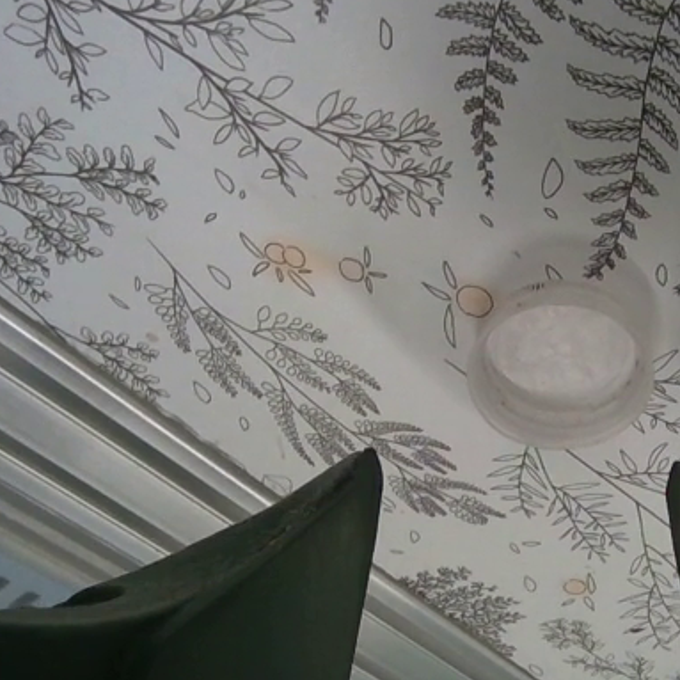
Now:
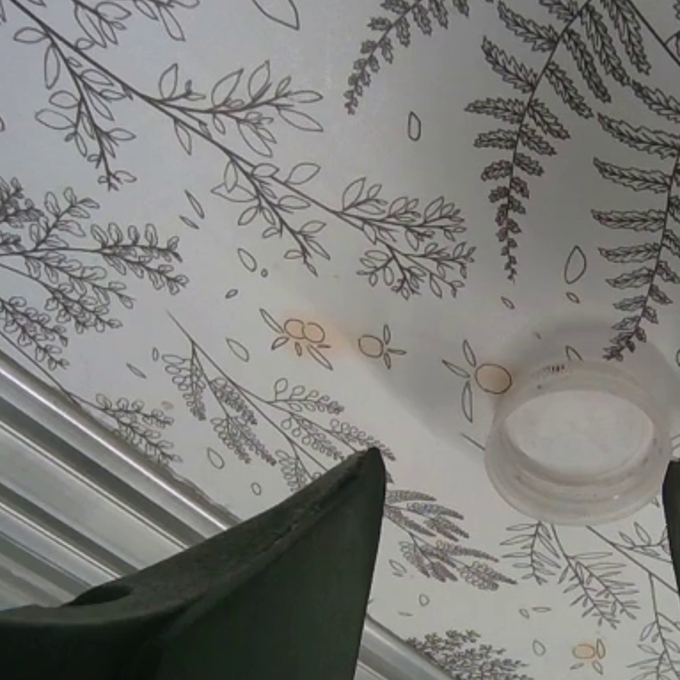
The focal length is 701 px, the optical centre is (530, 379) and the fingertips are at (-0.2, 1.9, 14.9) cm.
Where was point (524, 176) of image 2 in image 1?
[498, 85]
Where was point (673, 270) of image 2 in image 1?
[650, 182]
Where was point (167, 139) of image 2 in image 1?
[138, 53]
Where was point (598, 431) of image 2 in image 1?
[580, 353]
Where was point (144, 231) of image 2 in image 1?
[120, 153]
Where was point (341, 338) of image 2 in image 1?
[322, 262]
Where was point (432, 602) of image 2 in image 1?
[422, 539]
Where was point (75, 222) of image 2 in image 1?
[50, 145]
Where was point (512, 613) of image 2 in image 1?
[502, 548]
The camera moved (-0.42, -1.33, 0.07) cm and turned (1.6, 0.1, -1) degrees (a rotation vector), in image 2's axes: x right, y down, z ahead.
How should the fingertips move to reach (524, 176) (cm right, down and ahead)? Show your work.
Match in image 1: (498, 85)
Lens distortion: small
Corrected for the turn = (498, 85) rotated by (-1.6, -0.1, 1) degrees = (502, 107)
Disparity in y = 107 - 176 = -69 px
Pixels from centre = 107 - 379 = -272 px
Depth = (focal length * move down - pixels from centre * move ahead) / disparity = (701 * (-1.33) - (-272) * 0.07) / (-69) = (-932.33 - (-19.04)) / (-69) = -913.29 / (-69) = 13.2 cm
Right of the camera = (x - centre x) * depth / focal length = (524 - 530) * 13.2 / 701 = -0.1 cm
Down from the camera = (y - centre y) * depth / focal length = (176 - 379) * 13.2 / 701 = -3.8 cm
Offset = (right, down, depth) - fingertips = (-0.1, -3.8, 13.2) - (-0.2, 1.9, 14.9) = (0.1, -5.7, -1.7) cm
Is that point where the fingertips would close? no
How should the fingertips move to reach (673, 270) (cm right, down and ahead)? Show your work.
Match in image 1: (650, 182)
Lens distortion: small
Corrected for the turn = (650, 182) rotated by (-1.6, -0.1, 1) degrees = (651, 205)
Disparity in y = 205 - 270 = -65 px
Pixels from centre = 205 - 379 = -174 px
Depth = (focal length * move down - pixels from centre * move ahead) / disparity = (701 * (-1.33) - (-174) * 0.07) / (-65) = (-932.33 - (-12.18)) / (-65) = -920.15 / (-65) = 14.2 cm
Right of the camera = (x - centre x) * depth / focal length = (673 - 530) * 14.2 / 701 = 2.9 cm
Down from the camera = (y - centre y) * depth / focal length = (270 - 379) * 14.2 / 701 = -2.2 cm
Offset = (right, down, depth) - fingertips = (2.9, -2.2, 14.2) - (-0.2, 1.9, 14.9) = (3.1, -4.1, -0.7) cm
Is that point where the fingertips would close? no
